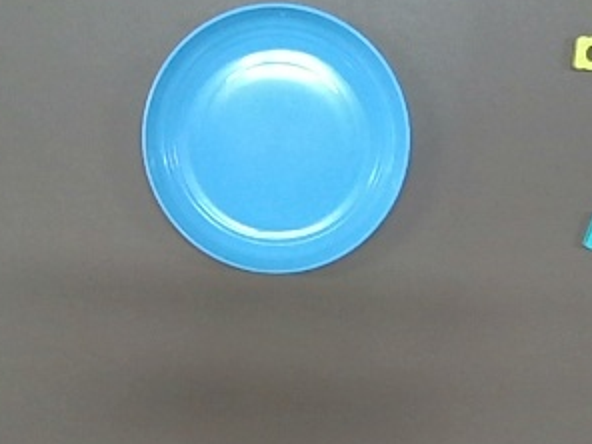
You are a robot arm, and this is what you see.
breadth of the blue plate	0.196 m
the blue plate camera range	0.583 m
